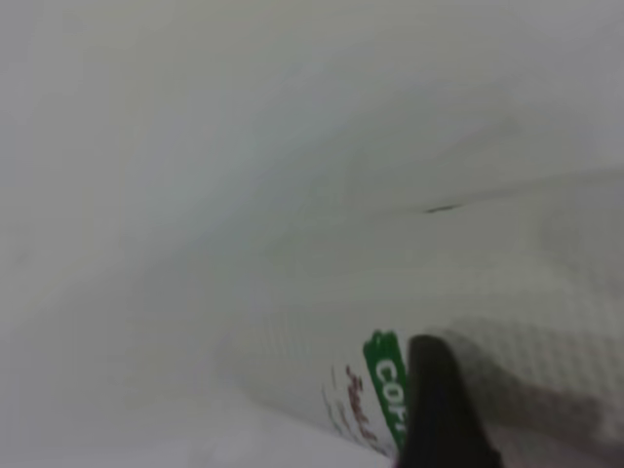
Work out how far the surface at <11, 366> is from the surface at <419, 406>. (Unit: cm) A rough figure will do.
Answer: Approximately 28 centimeters.
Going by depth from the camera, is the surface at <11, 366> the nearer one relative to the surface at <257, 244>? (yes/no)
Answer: No.
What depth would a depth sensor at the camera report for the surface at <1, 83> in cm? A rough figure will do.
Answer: Approximately 32 centimeters.
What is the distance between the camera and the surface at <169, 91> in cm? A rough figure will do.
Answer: Approximately 26 centimeters.
